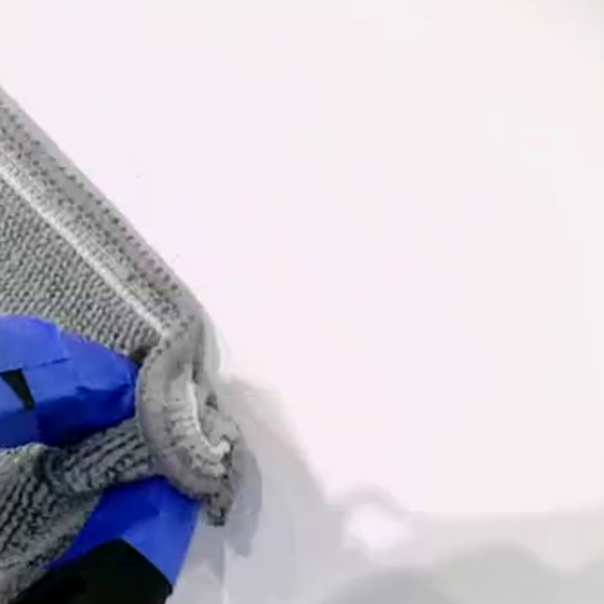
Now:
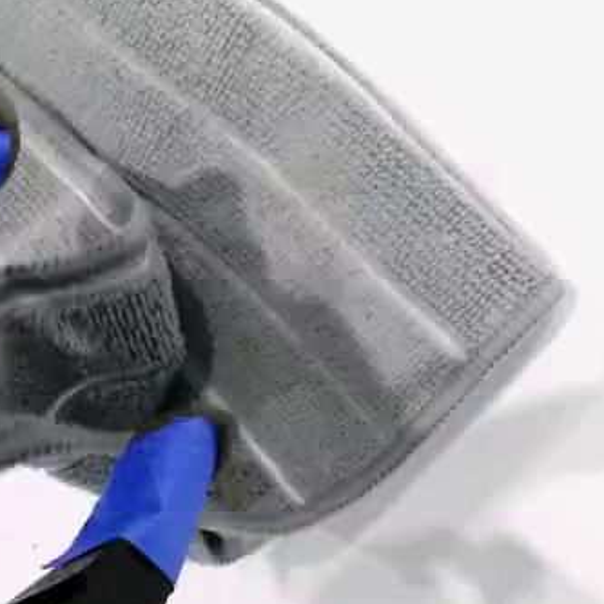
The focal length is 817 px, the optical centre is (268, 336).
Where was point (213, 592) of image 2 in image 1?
out of view
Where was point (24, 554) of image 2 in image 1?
out of view
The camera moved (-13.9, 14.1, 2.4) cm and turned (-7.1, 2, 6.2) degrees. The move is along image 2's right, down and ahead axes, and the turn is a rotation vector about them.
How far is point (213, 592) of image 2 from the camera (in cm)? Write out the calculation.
Same point in image 1: out of view, so can't triangulate
Depth ~ 24.3 cm
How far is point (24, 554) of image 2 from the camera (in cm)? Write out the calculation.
Same point in image 1: out of view, so can't triangulate
Depth ~ 26.9 cm
